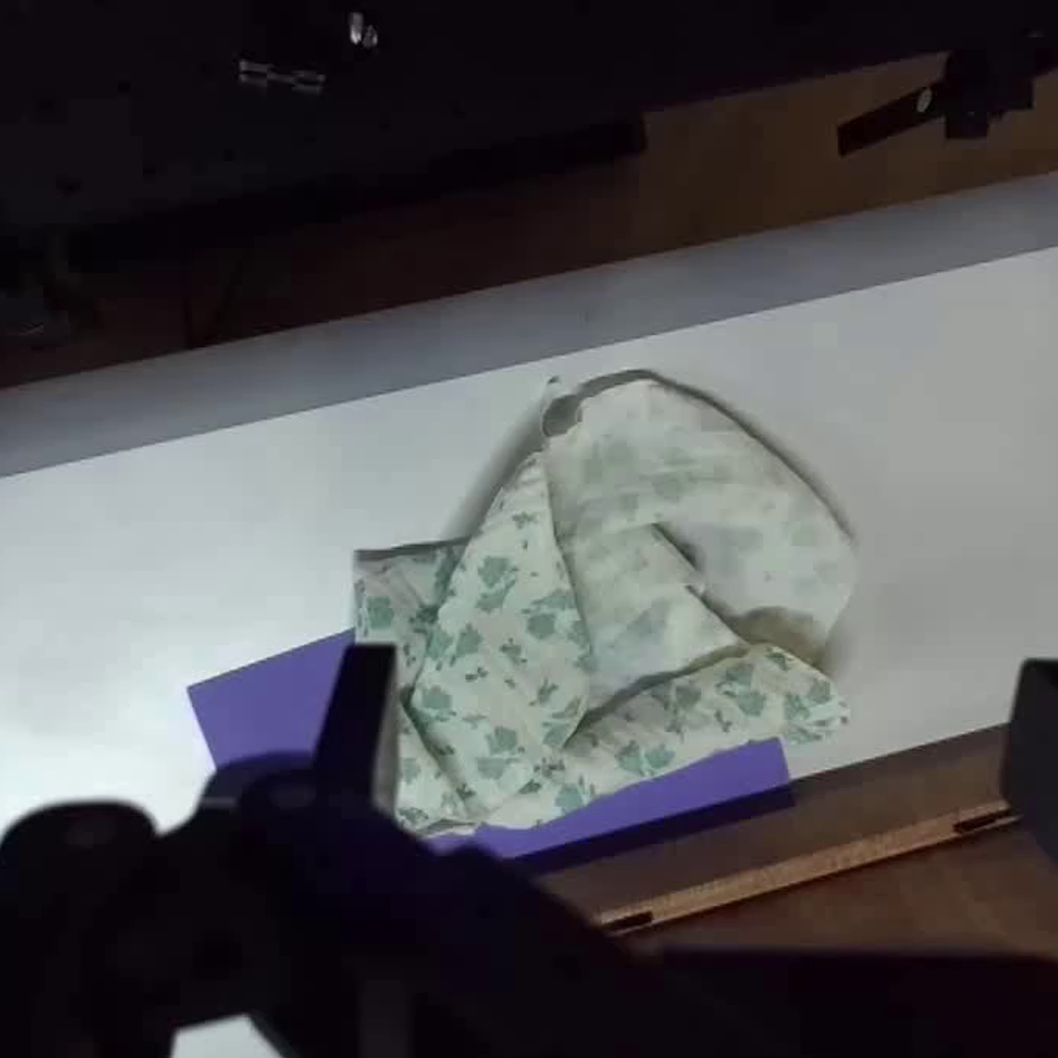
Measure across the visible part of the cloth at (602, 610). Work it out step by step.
Actual span ≈ 17.2 cm
Edge pixels: (545, 409), (650, 776)
Span in the image = √((650 − 545)² + (776 − 409)²) = 382 px
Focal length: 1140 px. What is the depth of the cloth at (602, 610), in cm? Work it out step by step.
Distance from the camera = focal length × actual span / span in the image = 1140 × 17.2 / 382 = 51.3 cm
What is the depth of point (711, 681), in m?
0.522
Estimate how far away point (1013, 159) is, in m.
1.289
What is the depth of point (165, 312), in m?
1.134
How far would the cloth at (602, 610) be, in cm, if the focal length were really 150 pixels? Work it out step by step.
Distance from the camera = focal length × actual span / span in the image = 150 × 17.2 / 382 = 6.8 cm
